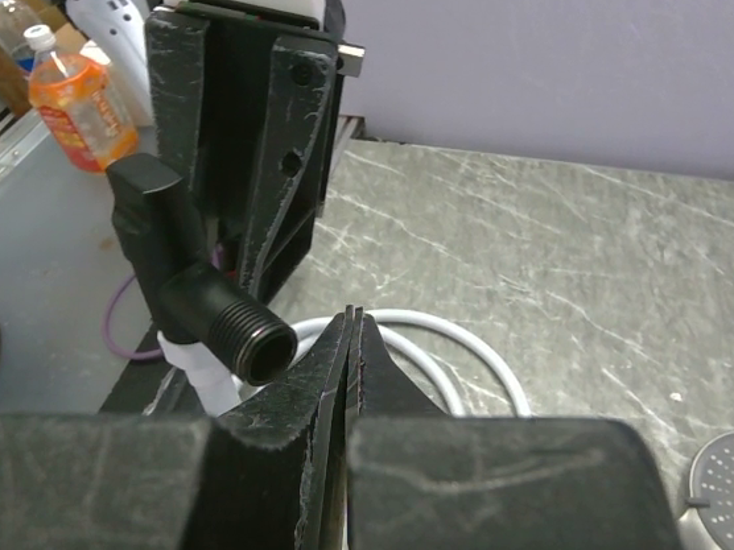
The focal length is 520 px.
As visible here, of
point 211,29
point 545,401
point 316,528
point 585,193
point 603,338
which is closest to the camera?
point 316,528

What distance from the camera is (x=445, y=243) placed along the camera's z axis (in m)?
0.639

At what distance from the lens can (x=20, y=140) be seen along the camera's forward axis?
854 millimetres

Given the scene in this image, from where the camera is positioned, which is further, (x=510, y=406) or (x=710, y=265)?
(x=710, y=265)

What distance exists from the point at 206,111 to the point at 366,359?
0.429ft

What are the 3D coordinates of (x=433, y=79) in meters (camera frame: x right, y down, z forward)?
(0.092, -0.270, 0.710)

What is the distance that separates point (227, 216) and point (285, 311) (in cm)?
37.0

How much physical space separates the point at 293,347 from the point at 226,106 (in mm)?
108

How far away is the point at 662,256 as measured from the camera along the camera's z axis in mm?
596

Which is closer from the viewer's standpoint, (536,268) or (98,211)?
(536,268)

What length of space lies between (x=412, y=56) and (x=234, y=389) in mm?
604

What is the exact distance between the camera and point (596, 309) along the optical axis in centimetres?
56.1

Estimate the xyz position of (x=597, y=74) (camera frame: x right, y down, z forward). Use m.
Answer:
(0.290, -0.252, 0.639)

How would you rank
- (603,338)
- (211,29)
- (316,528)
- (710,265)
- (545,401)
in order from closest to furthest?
(316,528)
(211,29)
(545,401)
(603,338)
(710,265)

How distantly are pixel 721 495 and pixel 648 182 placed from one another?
0.406 metres

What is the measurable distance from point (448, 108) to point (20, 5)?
1.992ft

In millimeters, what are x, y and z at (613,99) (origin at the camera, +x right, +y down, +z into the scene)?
(318, -227, 658)

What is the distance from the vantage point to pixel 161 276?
6.21 inches

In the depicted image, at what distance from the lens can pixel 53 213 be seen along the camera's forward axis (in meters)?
0.733

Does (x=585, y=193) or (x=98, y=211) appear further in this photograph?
(x=98, y=211)

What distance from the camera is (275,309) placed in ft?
1.969

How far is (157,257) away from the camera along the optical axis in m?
0.153

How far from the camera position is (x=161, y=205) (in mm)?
142
